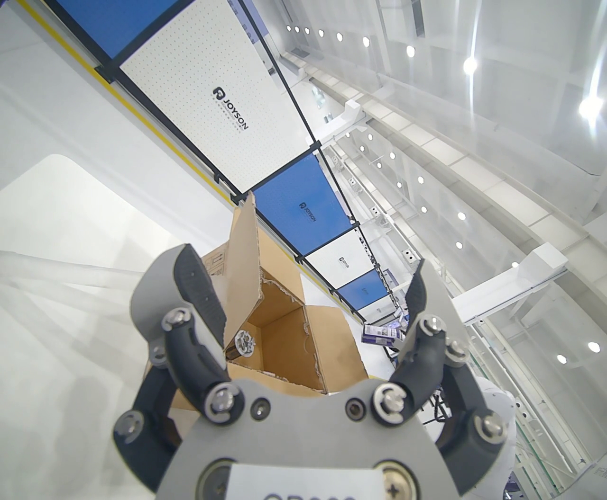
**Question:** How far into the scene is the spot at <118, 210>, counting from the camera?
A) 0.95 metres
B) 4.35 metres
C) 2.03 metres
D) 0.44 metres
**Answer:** D) 0.44 metres

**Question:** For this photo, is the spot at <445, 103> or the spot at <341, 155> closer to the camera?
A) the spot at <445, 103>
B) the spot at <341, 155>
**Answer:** A) the spot at <445, 103>

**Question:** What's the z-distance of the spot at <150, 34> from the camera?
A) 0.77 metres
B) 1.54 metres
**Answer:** B) 1.54 metres

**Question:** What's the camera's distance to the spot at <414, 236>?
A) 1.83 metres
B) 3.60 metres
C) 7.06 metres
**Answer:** C) 7.06 metres

